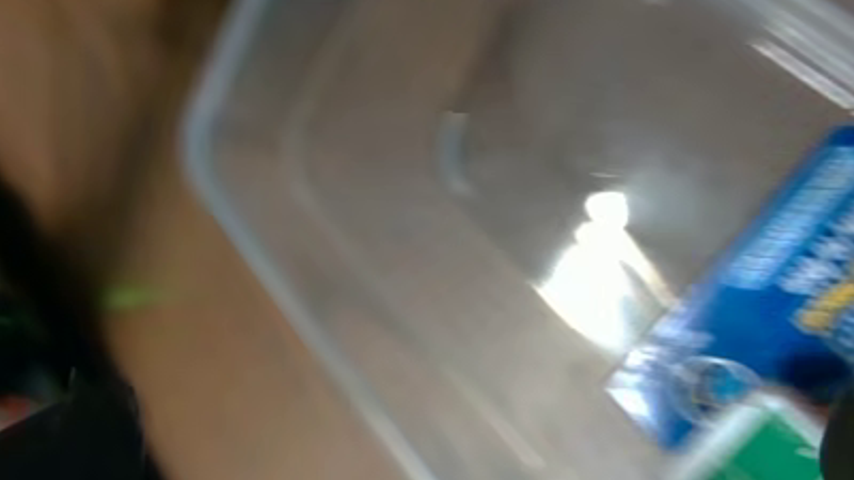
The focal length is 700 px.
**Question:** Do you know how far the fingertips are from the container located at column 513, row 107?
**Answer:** 173 mm

